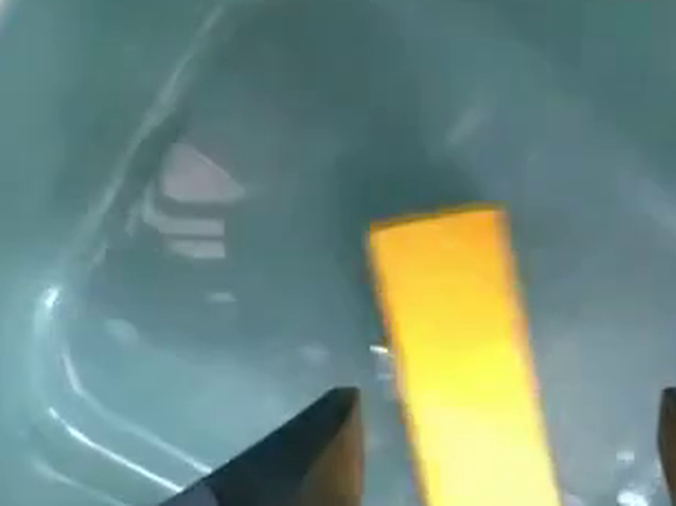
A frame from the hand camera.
Q1. Please give distance of the yellow bar block @ (x=470, y=392) from the surface at (x=186, y=465). [centimeters] Reply in plain English.
A1. The real-world distance between the yellow bar block @ (x=470, y=392) and the surface at (x=186, y=465) is approximately 6.3 cm.

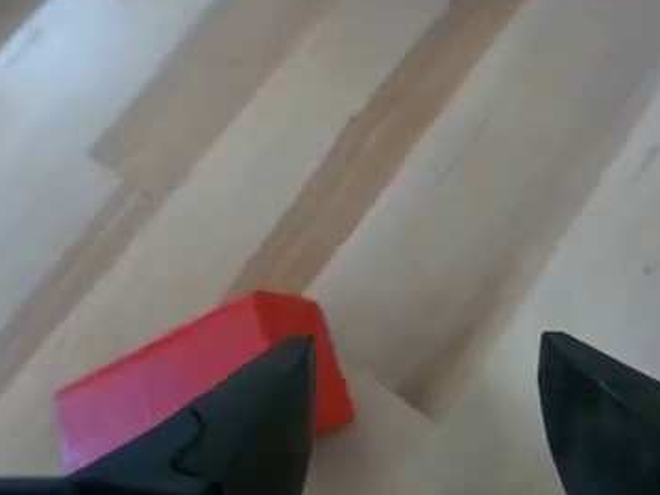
Q2. Please give distance of the surface at (x=250, y=89) from the surface at (x=330, y=169). [centimeters] Reply in plain English.
A2. The real-world distance between the surface at (x=250, y=89) and the surface at (x=330, y=169) is approximately 3.1 cm.

